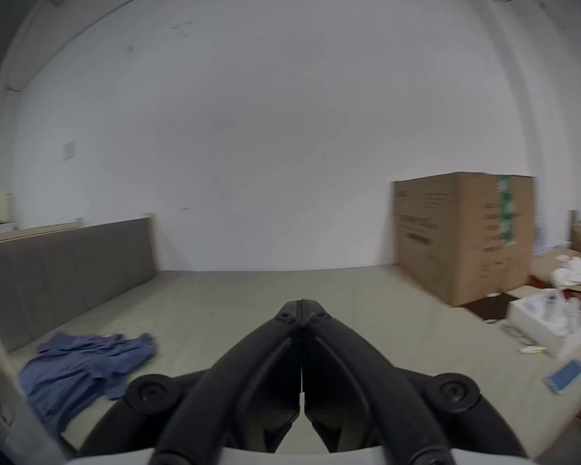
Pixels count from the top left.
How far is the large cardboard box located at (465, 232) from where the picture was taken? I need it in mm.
589
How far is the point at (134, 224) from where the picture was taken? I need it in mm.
1056
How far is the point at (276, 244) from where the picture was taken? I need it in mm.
1246
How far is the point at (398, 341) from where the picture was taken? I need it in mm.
528
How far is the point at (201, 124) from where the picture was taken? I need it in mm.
1158
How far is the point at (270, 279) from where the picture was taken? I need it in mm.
1129
